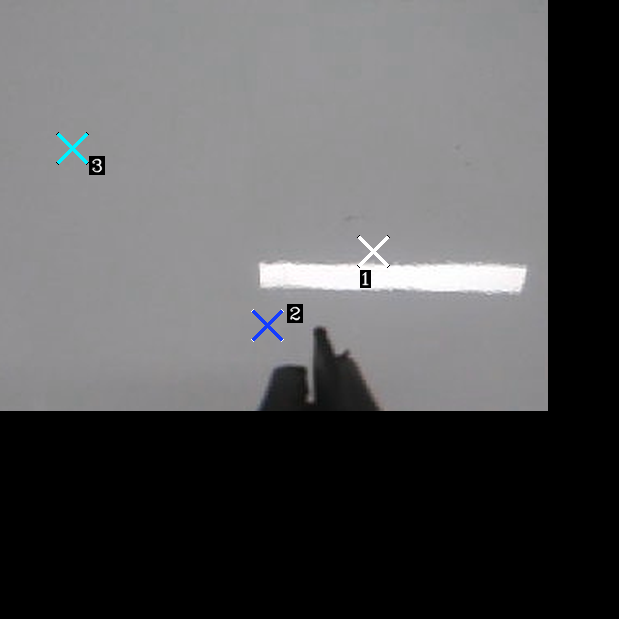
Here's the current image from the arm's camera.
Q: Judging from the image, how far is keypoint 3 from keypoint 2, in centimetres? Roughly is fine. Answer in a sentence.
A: The real-world distance between keypoint 3 and keypoint 2 is approximately 11 cm.
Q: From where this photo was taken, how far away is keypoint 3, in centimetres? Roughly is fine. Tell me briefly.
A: The scene depth at keypoint 3 is 35 cm.
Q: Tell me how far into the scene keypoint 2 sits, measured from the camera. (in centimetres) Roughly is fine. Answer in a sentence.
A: From the viewpoint of this photo, keypoint 2 is 33 cm away.
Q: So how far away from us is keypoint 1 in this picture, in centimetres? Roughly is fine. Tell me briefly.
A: The scene depth at keypoint 1 is 34 cm.
